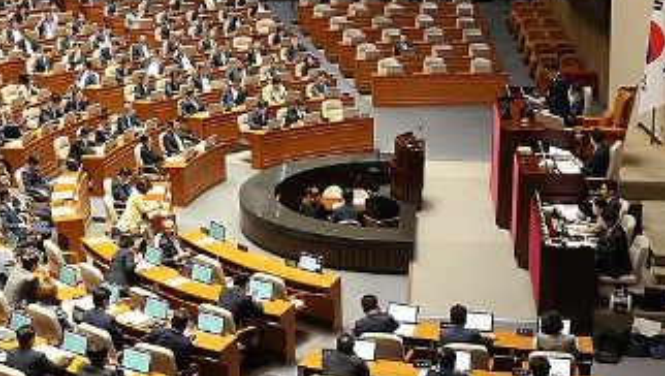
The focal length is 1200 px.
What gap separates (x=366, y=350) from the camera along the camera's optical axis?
10.9 m

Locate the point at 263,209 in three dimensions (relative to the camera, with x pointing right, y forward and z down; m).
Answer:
(-0.93, 16.41, 0.29)

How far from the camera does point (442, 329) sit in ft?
37.4

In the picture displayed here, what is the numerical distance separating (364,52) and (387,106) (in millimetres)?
2056

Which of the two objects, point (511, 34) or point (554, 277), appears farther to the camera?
point (511, 34)

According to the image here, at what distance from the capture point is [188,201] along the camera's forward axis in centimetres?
1798

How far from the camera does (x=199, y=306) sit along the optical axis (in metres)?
12.0

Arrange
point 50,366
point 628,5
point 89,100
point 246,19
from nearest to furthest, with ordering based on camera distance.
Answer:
point 50,366 < point 628,5 < point 89,100 < point 246,19

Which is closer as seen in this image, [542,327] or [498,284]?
[542,327]

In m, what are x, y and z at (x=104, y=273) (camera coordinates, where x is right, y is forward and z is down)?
(-2.62, 14.02, 0.99)

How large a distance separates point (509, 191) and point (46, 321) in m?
6.87

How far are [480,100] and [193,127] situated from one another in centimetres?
652

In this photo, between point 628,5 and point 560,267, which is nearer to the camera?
point 560,267

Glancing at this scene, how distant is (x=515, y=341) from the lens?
11.4 metres

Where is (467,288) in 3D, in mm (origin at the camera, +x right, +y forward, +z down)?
(1583, 14006, 1171)

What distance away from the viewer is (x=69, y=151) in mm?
18386

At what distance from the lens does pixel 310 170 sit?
18.5 m

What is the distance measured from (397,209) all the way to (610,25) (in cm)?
687

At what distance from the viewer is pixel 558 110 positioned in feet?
61.9

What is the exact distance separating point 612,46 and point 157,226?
8.93m

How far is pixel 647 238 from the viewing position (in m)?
13.0

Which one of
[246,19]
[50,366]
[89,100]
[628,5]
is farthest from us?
[246,19]

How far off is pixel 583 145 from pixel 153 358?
7819 mm
